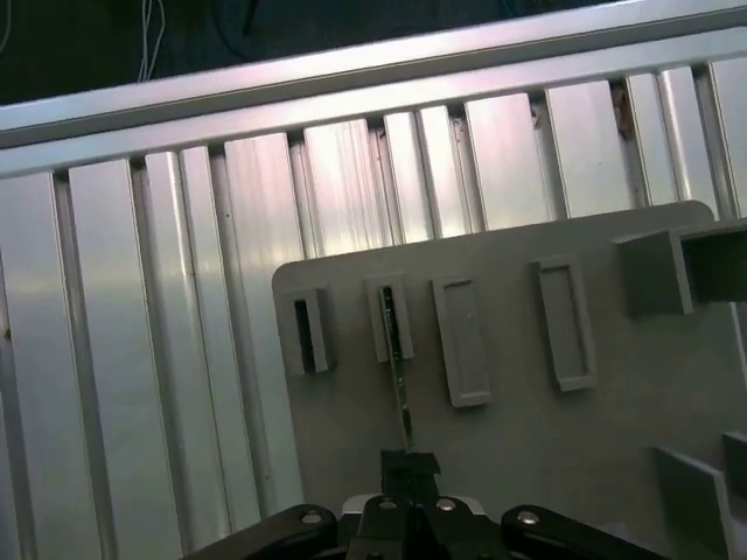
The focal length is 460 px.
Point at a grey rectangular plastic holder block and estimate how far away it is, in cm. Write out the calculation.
Location: (564, 306)
Endpoints: (555, 256), (578, 389)
Span in pixels = sqrt((578 - 555)^2 + (389 - 256)^2) = 135 px
Actual span: about 5.9 cm
Depth = focal length * actual span / span in pixels = 460 * 5.9 / 135 = 20.1 cm
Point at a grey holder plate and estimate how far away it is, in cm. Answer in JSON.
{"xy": [545, 391], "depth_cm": 21.0}
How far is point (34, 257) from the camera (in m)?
0.227
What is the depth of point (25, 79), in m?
1.081
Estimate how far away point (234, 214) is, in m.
0.226
